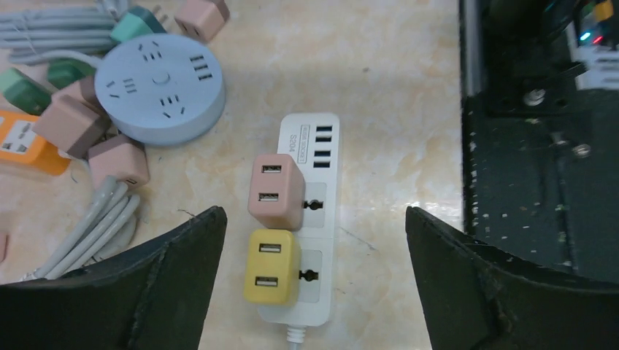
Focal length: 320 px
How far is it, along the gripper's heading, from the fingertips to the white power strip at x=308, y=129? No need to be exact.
4 inches from the fingertips.
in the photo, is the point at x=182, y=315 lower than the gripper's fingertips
Yes.
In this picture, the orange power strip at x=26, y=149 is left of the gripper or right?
Going by the photo, left.
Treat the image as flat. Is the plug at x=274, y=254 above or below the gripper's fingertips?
The plug at x=274, y=254 appears below the gripper's fingertips in the image.
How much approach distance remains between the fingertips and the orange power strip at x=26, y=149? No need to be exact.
I'd say 5 inches.
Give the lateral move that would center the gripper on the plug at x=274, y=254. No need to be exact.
About 1 inch left, I think.
